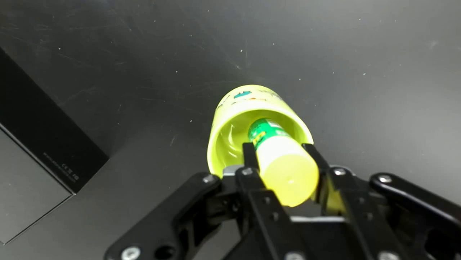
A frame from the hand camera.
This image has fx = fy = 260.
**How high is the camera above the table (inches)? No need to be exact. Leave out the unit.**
11

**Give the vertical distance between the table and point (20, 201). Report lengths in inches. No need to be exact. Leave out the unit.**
3

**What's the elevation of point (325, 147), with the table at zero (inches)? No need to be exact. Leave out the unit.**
0

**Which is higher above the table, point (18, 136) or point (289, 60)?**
point (18, 136)

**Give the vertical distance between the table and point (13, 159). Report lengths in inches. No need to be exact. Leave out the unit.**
3

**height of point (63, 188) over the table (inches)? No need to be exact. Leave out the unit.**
3

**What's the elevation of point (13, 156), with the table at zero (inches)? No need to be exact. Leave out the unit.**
3

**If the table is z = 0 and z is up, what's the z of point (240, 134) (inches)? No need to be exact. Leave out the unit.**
2

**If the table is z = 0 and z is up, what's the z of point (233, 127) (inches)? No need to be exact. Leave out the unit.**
2

